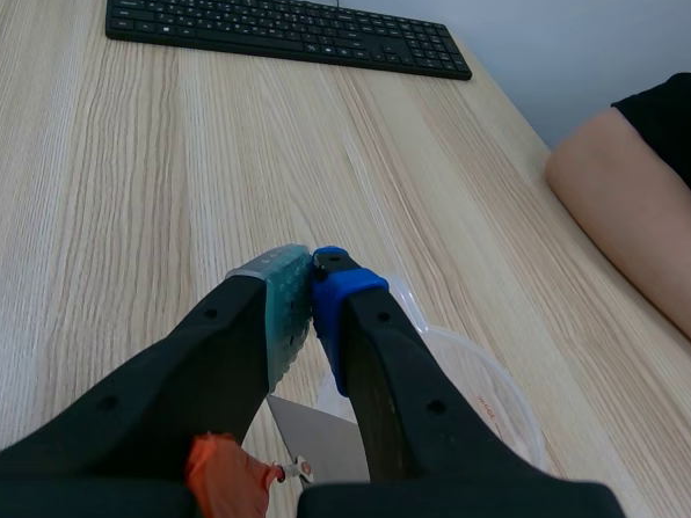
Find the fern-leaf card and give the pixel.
Not in view.
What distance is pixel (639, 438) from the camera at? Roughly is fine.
Roughly 30 cm.
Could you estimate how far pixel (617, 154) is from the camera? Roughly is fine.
Roughly 39 cm.
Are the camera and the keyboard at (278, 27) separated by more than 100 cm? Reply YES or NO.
NO.
